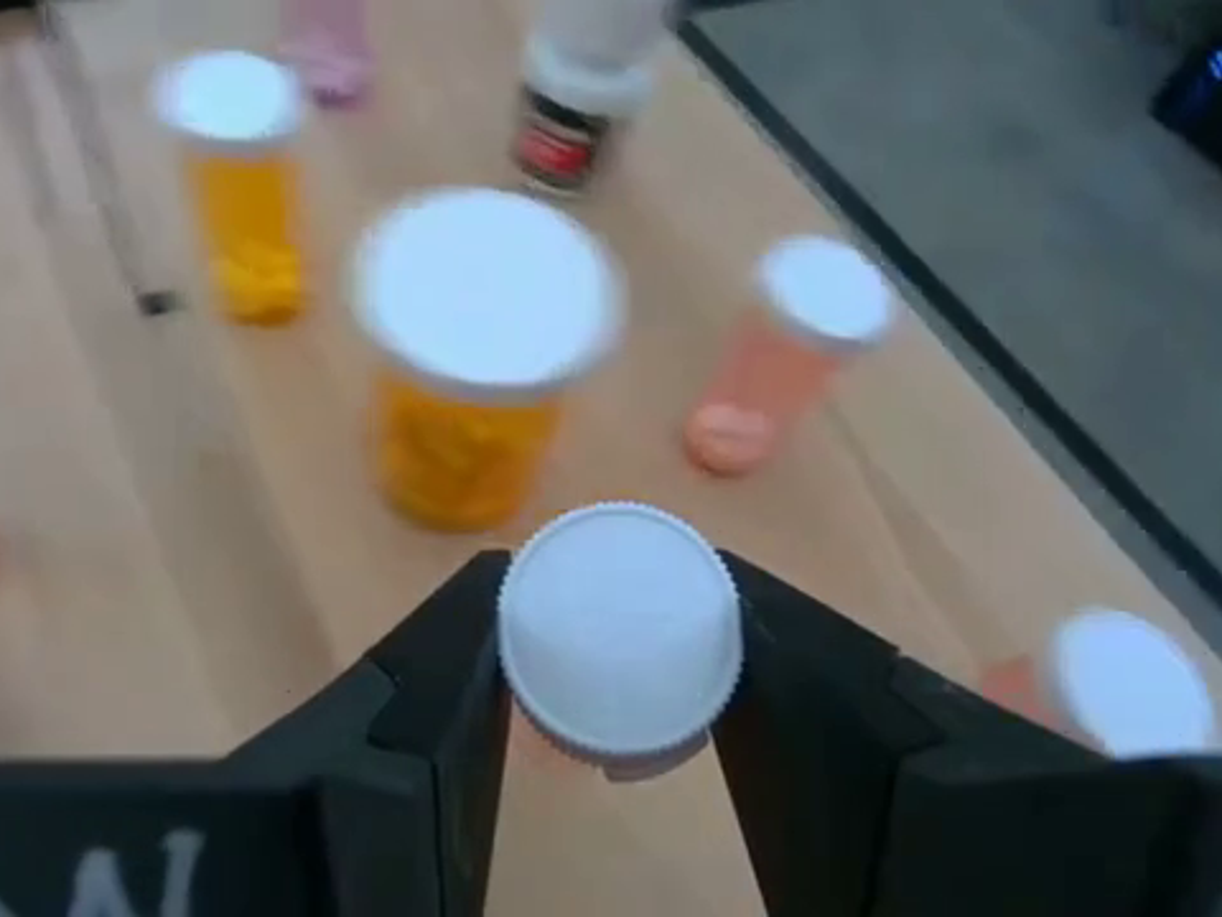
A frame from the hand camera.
From where the picture was taken, the small white-capped medicine bottle near (617, 635) is about nine centimetres away.
The small white-capped medicine bottle near (617, 635) measures three centimetres across.
The small white-capped medicine bottle near (617, 635) and the large orange bottle near (474, 350) are six centimetres apart.
